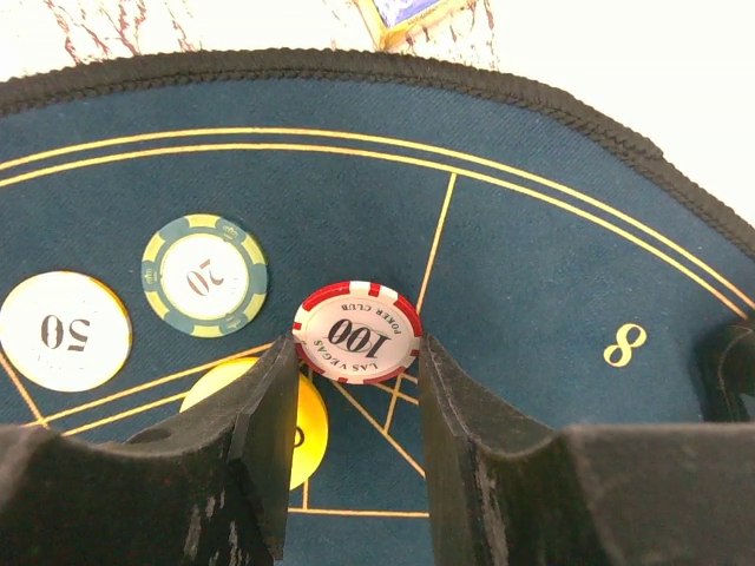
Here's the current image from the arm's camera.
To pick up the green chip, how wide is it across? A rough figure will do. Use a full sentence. Side to side, the width of the green chip is about 4 cm.
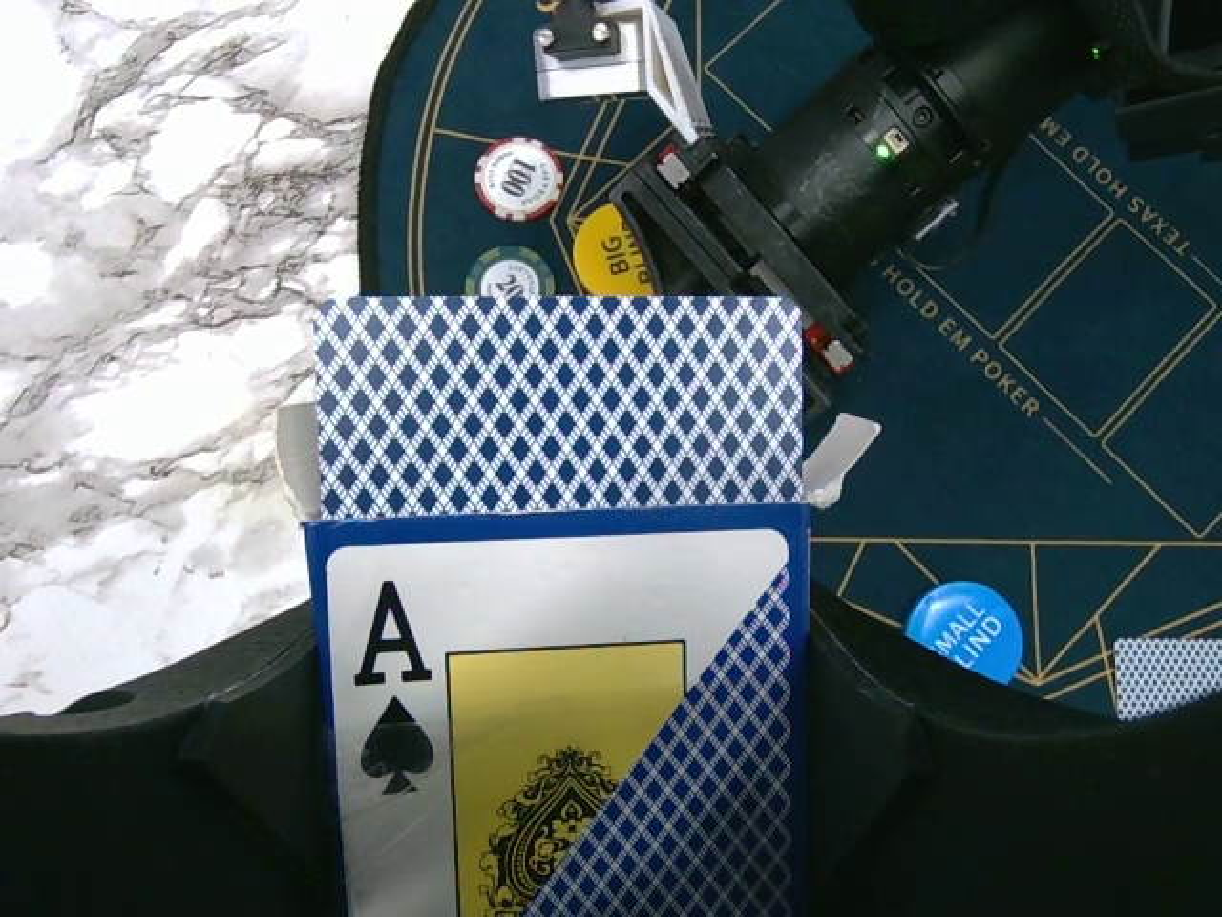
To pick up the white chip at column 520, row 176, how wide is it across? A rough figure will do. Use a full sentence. Side to side, the width of the white chip at column 520, row 176 is about 4 cm.
